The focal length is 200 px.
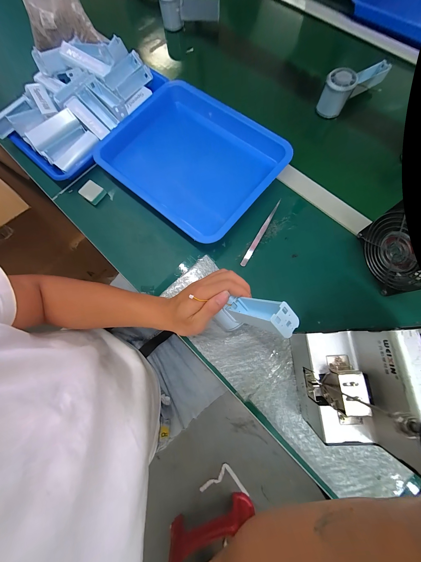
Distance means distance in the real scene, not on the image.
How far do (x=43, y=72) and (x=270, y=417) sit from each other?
81.0 cm

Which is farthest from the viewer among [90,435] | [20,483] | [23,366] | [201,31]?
[201,31]

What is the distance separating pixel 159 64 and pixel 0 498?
945 millimetres

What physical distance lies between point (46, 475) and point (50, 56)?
0.73 m

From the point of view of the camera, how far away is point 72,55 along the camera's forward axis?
16.68 inches

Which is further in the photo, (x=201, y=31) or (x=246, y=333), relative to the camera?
(x=201, y=31)

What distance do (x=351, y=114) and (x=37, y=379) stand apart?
0.77 m

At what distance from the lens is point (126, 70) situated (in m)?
0.44

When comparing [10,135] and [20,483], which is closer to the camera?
[20,483]

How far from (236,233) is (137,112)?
33.9 cm

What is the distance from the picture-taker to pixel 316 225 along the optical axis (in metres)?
0.38

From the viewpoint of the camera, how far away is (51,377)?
221mm

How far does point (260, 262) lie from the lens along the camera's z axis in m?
0.37

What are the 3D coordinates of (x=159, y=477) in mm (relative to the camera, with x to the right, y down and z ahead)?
(-238, 916, 943)

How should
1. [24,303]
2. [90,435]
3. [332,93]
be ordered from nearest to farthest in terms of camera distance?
[90,435] → [24,303] → [332,93]

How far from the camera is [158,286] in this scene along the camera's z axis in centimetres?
36.8

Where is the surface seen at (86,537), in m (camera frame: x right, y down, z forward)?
(-0.106, 0.218, 0.172)

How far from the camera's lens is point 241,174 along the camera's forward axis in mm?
462

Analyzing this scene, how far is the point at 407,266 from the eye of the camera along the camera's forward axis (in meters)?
0.29

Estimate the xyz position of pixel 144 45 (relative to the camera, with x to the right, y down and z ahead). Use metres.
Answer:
(-0.200, -0.716, 0.615)

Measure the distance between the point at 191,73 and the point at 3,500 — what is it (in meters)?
0.97

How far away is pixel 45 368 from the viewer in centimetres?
22.0

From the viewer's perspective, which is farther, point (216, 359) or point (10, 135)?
point (10, 135)
